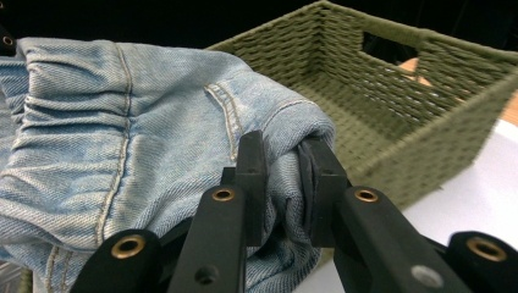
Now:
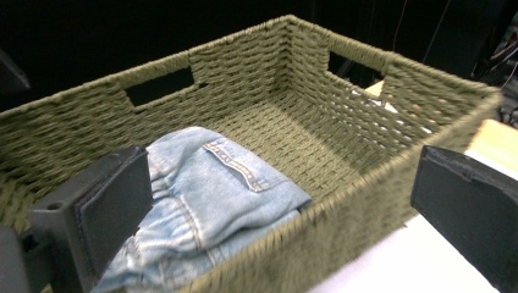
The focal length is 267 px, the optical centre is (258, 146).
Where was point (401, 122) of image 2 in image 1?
[435, 94]
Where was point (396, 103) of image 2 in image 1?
[430, 76]
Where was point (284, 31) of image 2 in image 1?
[317, 15]
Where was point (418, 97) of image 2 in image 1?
[452, 69]
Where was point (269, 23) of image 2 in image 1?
[304, 9]
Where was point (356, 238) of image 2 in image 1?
[398, 194]
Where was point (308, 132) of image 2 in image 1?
[342, 110]
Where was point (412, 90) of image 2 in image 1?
[446, 64]
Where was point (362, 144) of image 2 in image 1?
[395, 119]
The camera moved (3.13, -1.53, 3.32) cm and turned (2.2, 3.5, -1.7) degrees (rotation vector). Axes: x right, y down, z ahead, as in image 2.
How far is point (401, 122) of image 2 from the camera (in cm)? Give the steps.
In image 1: (435, 94)
Lens distortion: small
With the camera's turn undone = (435, 94) rotated by (-2.2, -3.5, 1.7) degrees = (413, 111)
Parallax in x = 413 - 401 = 12 px
Pixels from centre = 413 - 258 = 155 px
Depth = (focal length * move right - pixels from centre * move ahead) / parallax = (267 * 3.13 - 155 * 3.32) / 12 = (835.71 - 514.6) / 12 = 321.11 / 12 = 26.8 cm
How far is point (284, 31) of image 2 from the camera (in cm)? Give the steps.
In image 1: (317, 15)
Lens distortion: small
With the camera's turn undone = (317, 15) rotated by (-2.2, -3.5, 1.7) degrees = (303, 30)
Parallax in x = 303 - 284 = 19 px
Pixels from centre = 303 - 258 = 45 px
Depth = (focal length * move right - pixels from centre * move ahead) / parallax = (267 * 3.13 - 45 * 3.32) / 19 = (835.71 - 149.4) / 19 = 686.31 / 19 = 36.1 cm
